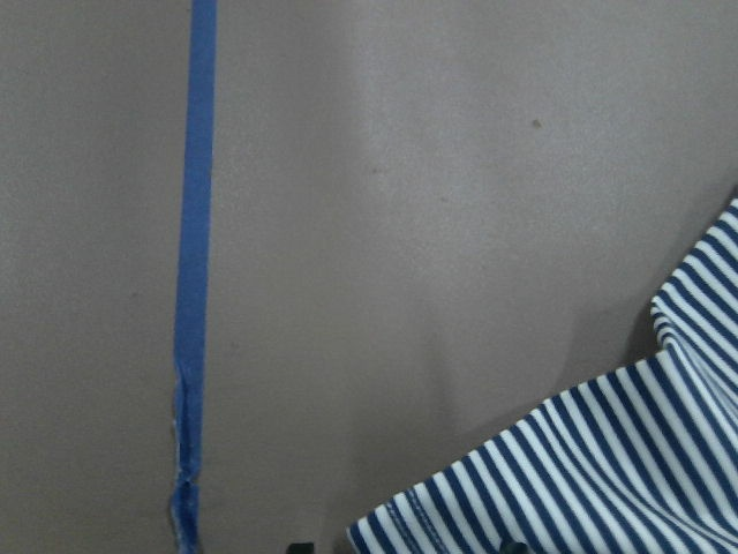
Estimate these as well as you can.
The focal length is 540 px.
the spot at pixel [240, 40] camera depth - 0.206m.
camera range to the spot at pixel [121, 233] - 0.186m.
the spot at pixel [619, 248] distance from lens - 0.188m.
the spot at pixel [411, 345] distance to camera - 0.178m.
